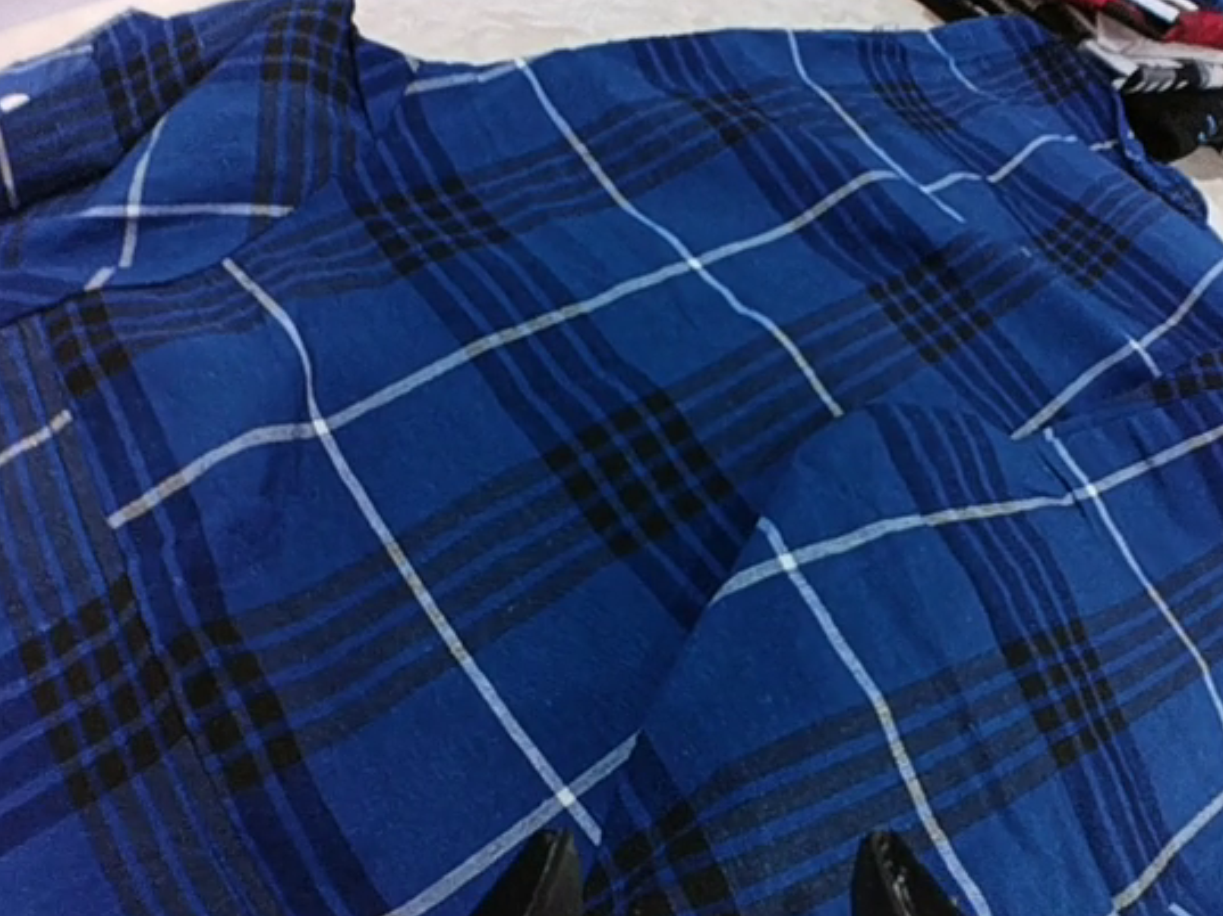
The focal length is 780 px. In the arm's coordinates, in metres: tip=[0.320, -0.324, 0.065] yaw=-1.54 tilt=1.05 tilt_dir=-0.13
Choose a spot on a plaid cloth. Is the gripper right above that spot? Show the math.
Plaid cloth: pixel (723, 456)
Spot straight below the gripper: (657, 884)
Gap right in the picture: about 0.017 m
Gap up in the picture: about 0.108 m
Picture right, in the arm's axes = (cos(yaw), sin(yaw)) = (cos(-1.54), sin(-1.54)) = (0.031, -1.000)
Picture up, in the arm's axes = (-sin(yaw), cos(yaw)) = (1.000, 0.031)
Move = gap right * picture right + gap up * picture up = 0.017 * (0.031, -1.000) + 0.108 * (1.000, 0.031) = (0.109, -0.014) m
New position = tip + move = (0.320, -0.324) + (0.109, -0.014) = (0.429, -0.338) m
Distance to move = sqrt(0.109^2 + (-0.014)^2) = 0.110 m
Lined up (within 0.02 m)? 0.110 >= 0.02, so no
